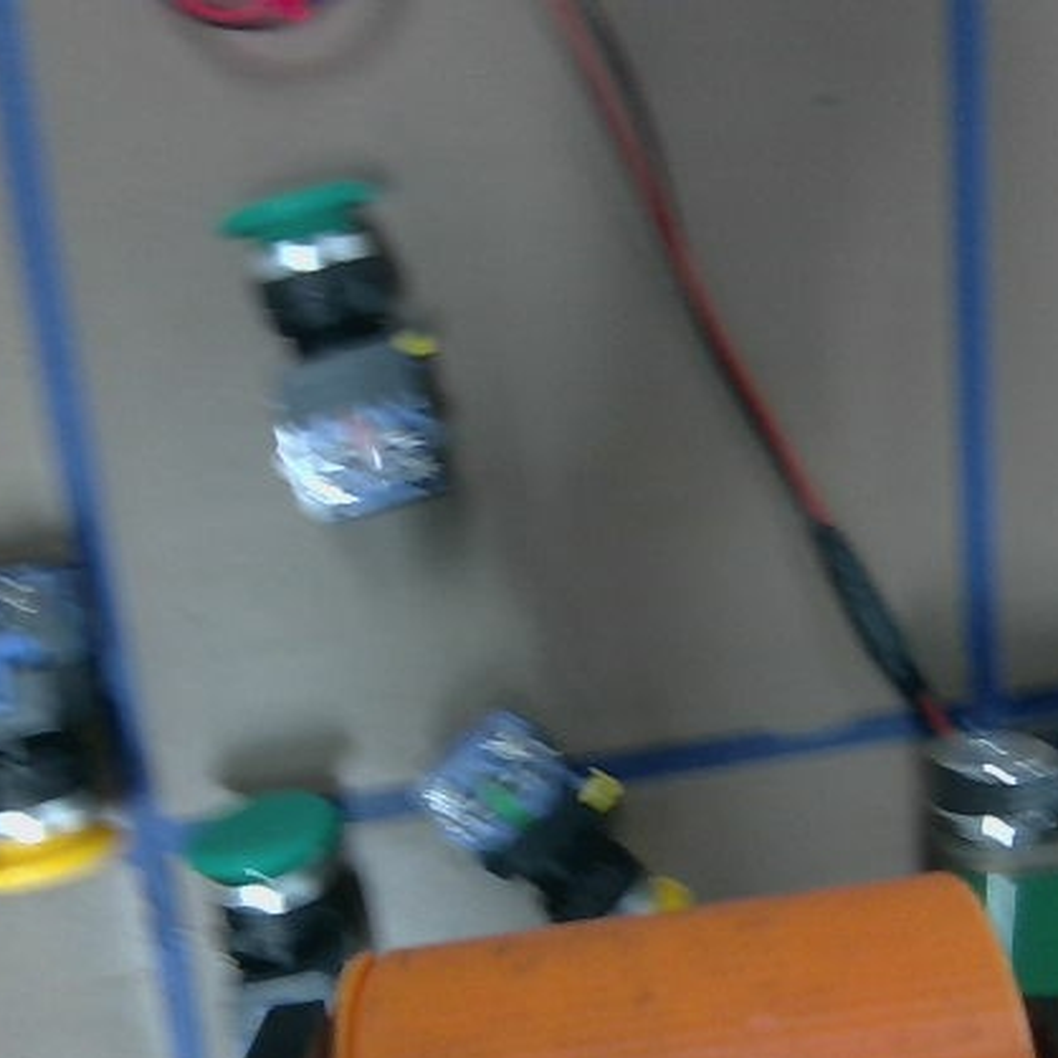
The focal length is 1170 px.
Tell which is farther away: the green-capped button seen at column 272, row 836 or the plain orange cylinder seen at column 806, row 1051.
That's the green-capped button.
